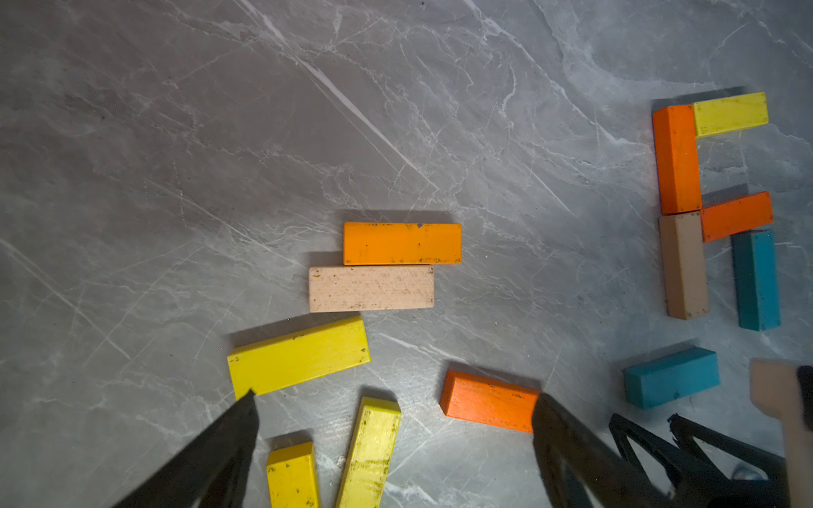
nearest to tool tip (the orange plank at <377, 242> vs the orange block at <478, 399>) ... orange plank
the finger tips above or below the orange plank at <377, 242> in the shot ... below
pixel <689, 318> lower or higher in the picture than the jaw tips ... higher
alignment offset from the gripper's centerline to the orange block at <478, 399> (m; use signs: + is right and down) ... (0.061, 0.104)
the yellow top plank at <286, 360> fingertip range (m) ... 0.122
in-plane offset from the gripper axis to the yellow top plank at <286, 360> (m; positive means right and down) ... (-0.074, 0.059)
